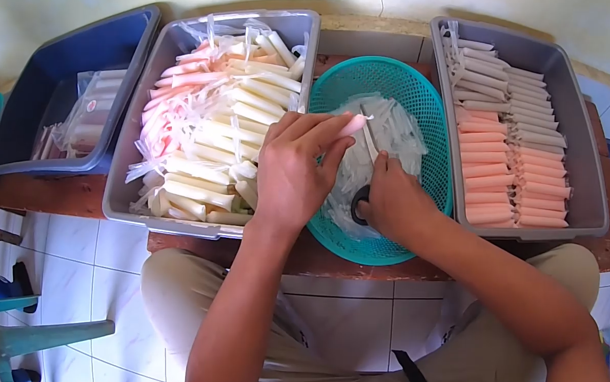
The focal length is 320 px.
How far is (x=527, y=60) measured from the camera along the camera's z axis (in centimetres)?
48.6

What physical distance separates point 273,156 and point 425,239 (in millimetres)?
193

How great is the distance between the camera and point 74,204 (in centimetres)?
58.3

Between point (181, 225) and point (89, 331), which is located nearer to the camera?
point (181, 225)

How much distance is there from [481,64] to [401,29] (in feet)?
0.59

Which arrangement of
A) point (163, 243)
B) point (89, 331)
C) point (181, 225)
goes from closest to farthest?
1. point (181, 225)
2. point (163, 243)
3. point (89, 331)

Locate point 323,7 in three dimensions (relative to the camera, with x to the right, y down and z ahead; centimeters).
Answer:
(3.1, -37.2, 56.0)

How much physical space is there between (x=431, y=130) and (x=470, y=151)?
0.265ft

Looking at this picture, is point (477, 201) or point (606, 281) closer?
point (477, 201)

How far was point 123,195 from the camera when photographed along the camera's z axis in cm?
44.1

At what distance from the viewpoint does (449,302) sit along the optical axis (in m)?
0.68

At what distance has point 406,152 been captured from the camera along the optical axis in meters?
0.49

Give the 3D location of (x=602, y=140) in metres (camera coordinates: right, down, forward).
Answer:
(0.707, -0.137, 0.492)

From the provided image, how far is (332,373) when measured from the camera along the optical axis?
437mm

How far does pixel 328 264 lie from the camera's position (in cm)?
50.0

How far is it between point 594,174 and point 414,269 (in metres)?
0.38

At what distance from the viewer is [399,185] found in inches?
14.97

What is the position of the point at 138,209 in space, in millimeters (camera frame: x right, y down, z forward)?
(-267, 26, 451)

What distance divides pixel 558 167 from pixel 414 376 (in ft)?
1.54

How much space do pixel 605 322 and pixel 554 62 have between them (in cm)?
91.0

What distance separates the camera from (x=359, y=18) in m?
0.57

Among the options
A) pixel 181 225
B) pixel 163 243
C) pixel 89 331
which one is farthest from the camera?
pixel 89 331
